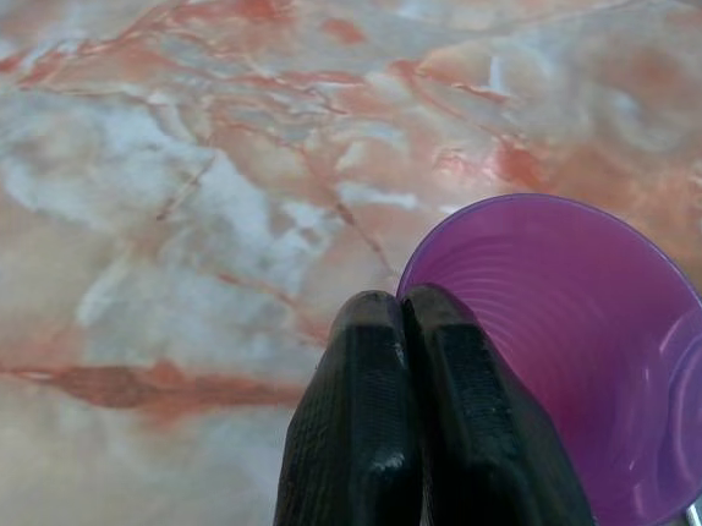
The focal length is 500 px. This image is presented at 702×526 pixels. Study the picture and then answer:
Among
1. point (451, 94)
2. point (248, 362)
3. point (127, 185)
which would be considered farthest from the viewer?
point (451, 94)

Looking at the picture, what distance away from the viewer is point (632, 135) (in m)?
0.27

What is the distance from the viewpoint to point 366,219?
234mm

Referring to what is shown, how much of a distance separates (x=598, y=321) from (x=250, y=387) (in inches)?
4.94

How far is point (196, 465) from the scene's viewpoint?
0.582 ft

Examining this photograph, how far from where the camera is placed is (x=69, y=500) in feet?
0.56

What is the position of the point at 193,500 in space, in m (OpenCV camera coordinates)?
(-0.055, 0.083, 0.172)

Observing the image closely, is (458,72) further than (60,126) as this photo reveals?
Yes

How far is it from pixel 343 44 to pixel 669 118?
7.64 inches

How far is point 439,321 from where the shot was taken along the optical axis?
0.256 ft

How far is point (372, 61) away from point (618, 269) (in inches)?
8.17

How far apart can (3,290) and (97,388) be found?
0.06 m

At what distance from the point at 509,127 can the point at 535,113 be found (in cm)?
2.1

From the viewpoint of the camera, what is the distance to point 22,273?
210 mm

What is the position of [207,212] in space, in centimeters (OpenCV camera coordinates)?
(-6.6, -2.3, 23.0)

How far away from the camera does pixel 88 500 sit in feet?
0.56

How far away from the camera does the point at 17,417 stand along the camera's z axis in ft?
0.60

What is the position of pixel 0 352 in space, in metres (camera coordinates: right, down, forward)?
(-0.135, 0.035, 0.193)

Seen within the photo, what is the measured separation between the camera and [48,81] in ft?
0.87

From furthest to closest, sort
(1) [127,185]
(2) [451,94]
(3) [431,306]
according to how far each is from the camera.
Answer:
(2) [451,94] > (1) [127,185] > (3) [431,306]

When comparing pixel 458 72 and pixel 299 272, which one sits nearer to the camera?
pixel 299 272

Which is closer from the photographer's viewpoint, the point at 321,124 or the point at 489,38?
the point at 321,124

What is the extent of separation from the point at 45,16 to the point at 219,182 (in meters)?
0.16
